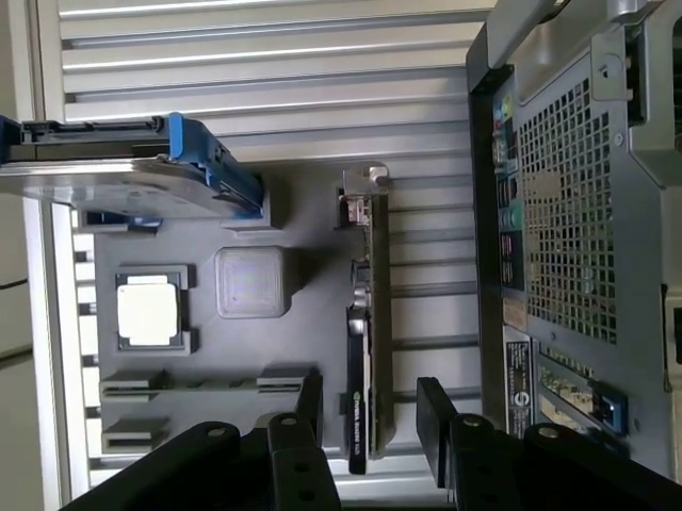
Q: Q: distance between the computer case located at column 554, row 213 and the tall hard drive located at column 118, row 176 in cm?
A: 20.0 cm
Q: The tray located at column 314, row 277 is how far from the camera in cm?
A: 30.5 cm
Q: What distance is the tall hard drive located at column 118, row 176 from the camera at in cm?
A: 16.9 cm
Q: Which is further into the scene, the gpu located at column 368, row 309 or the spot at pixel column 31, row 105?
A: the spot at pixel column 31, row 105
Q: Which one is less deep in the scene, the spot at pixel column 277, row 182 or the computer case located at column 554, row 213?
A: the computer case located at column 554, row 213
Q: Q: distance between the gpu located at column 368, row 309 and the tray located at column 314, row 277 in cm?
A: 8.0 cm
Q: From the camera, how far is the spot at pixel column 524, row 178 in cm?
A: 24.1 cm
